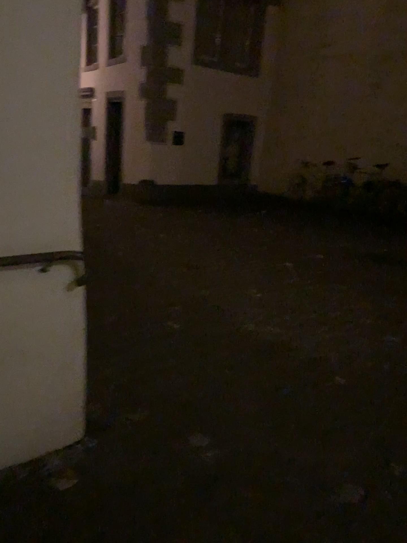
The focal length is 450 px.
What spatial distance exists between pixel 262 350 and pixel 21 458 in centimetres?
160

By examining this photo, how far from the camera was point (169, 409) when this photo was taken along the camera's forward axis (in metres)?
2.21

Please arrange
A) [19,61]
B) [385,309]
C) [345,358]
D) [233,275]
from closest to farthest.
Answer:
[19,61]
[345,358]
[385,309]
[233,275]

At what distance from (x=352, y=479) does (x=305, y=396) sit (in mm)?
613

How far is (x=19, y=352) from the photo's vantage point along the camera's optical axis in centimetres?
173

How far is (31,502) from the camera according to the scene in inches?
65.3

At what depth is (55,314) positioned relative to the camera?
68.9 inches

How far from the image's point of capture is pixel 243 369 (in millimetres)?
2674

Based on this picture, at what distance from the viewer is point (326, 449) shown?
6.57ft

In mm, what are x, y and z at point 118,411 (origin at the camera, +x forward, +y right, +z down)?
(2156, -403, 700)

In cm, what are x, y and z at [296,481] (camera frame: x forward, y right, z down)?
(181, 38, 87)

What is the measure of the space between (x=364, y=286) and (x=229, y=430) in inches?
111

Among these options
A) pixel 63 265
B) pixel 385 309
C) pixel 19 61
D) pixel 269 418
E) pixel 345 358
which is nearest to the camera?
pixel 19 61

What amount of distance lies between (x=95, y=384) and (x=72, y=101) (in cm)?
144

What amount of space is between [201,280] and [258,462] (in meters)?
2.48

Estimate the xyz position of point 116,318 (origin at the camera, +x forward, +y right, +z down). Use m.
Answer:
(3.18, -0.61, 0.37)

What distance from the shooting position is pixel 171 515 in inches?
63.9

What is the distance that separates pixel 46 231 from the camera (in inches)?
64.8

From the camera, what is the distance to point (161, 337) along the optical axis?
296cm

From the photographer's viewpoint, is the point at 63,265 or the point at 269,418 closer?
the point at 63,265

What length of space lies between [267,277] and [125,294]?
1.53m

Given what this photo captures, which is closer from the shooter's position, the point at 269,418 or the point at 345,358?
the point at 269,418

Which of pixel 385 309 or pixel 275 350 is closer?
pixel 275 350
